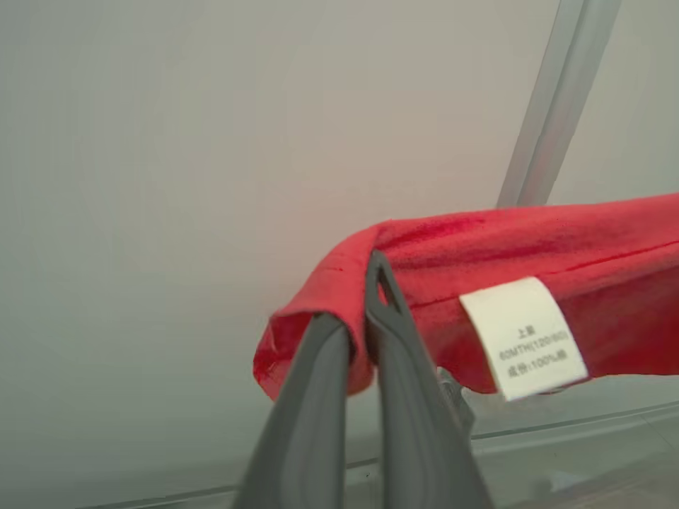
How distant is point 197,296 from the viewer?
338 mm

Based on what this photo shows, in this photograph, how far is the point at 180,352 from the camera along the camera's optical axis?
360mm

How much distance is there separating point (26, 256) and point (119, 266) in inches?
2.87

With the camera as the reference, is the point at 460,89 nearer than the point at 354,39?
No

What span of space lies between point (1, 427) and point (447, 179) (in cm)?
53.1

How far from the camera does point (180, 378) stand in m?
0.37

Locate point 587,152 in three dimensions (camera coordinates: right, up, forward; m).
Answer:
(0.280, 0.115, 0.374)

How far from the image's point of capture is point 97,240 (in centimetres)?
29.5

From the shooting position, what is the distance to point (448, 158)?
0.33 m

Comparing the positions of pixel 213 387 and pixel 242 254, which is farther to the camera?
pixel 213 387

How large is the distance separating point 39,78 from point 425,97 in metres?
0.30

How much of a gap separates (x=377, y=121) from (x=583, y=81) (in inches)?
8.92

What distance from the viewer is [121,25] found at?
234mm

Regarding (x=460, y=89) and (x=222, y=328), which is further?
(x=222, y=328)

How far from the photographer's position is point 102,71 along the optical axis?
0.799 ft

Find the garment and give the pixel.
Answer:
(600, 241)

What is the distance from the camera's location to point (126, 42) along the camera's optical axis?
0.785 feet

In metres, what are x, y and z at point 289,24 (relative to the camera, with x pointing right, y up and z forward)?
(-0.038, 0.176, 0.256)
